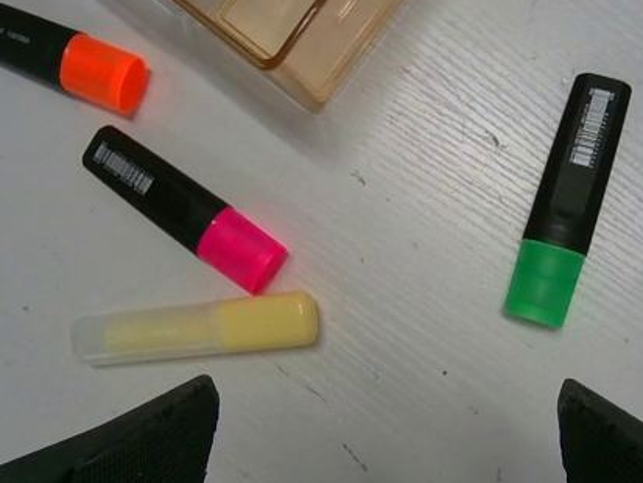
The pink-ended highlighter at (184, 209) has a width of 25 millimeters.
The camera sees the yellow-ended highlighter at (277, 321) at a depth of 264 millimeters.
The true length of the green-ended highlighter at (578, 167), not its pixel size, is 103 millimeters.
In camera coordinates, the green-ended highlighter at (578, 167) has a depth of 248 millimeters.
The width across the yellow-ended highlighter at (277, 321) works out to 23 millimeters.
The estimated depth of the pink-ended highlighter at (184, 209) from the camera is 270 millimeters.
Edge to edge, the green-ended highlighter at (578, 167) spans 26 millimeters.
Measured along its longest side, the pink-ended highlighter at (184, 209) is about 106 millimeters.
